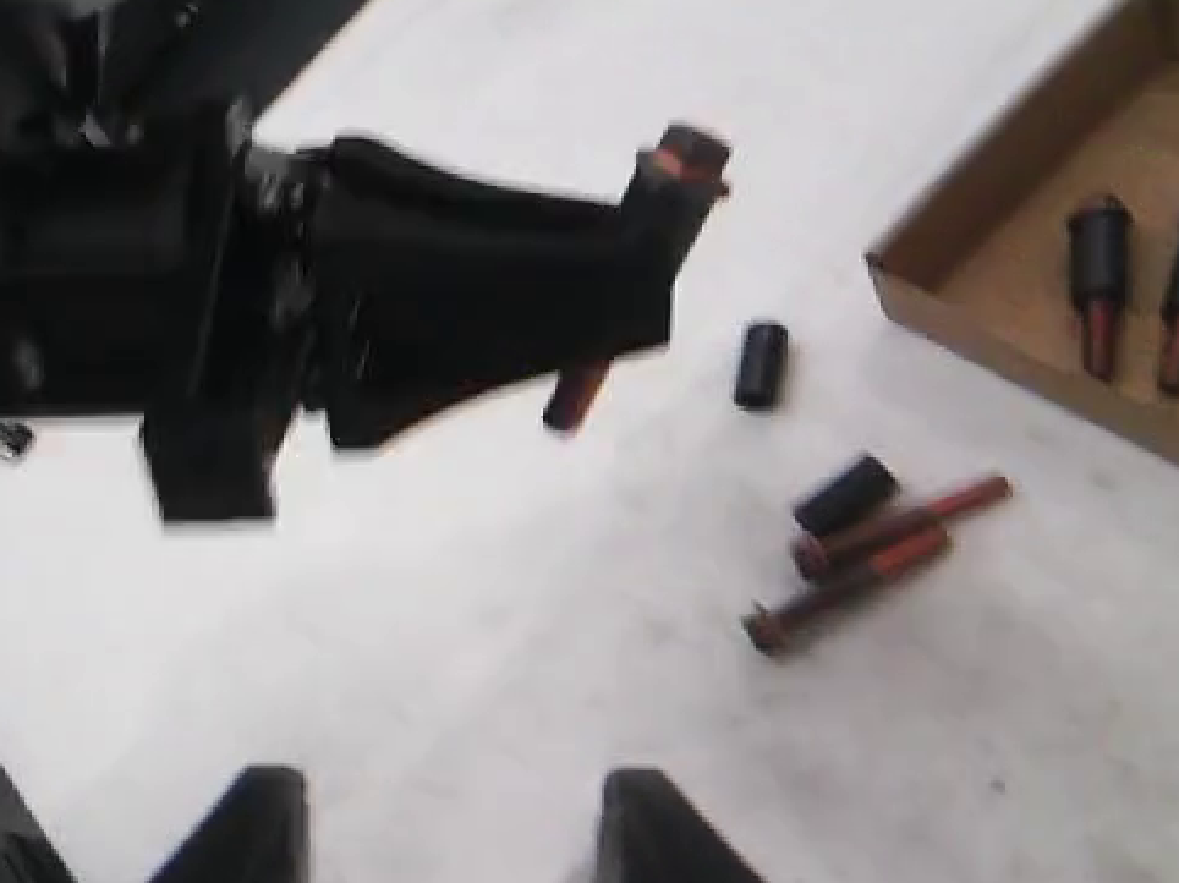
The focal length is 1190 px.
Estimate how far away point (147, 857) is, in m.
0.52
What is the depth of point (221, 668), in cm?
55.7
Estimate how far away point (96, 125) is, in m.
0.25
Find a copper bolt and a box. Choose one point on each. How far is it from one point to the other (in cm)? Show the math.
Copper bolt: pixel (818, 556), depth ≈ 42.6 cm
Box: pixel (1133, 116), depth ≈ 46.4 cm
Offset in the image plane ≈ 21.3 cm
Depth offset = 46.4 - 42.6 = 3.8 cm
Distance = sqrt(offset in the image plane^2 + depth offset^2) = sqrt(21.3^2 + 3.8^2) = 21.6 cm
